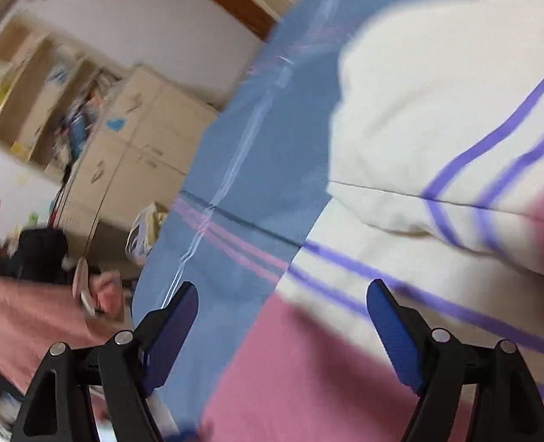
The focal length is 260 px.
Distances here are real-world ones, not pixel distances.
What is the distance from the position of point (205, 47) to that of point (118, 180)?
1.17 metres

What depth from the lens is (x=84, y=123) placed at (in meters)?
1.28

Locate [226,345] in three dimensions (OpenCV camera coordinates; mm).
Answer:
(-53, 142, 272)

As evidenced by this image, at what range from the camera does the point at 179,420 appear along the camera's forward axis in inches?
10.92

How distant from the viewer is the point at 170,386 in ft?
1.06

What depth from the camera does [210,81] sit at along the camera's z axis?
168.4 cm

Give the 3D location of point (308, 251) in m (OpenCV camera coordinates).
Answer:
(0.031, 0.026, 0.222)

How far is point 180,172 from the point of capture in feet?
4.62

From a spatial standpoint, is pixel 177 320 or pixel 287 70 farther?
pixel 287 70

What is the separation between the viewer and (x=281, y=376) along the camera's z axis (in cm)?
18.8

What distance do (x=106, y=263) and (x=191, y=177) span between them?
4.027 ft

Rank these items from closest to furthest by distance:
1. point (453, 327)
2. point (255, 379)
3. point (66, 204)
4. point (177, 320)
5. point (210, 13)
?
point (177, 320) < point (453, 327) < point (255, 379) < point (66, 204) < point (210, 13)

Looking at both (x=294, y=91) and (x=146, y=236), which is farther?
(x=146, y=236)

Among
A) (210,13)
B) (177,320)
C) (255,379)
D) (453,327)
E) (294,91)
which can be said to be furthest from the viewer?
(210,13)

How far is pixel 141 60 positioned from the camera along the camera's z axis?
4.458ft

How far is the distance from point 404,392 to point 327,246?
0.13 m

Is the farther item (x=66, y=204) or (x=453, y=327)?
(x=66, y=204)

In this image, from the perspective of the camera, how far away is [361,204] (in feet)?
0.57

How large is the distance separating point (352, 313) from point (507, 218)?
0.12 meters

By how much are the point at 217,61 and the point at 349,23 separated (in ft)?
5.49

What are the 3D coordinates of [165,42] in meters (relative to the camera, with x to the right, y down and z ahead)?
(-0.767, -1.242, 1.401)

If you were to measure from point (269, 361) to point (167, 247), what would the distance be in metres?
0.36

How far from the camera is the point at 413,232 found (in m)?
0.15
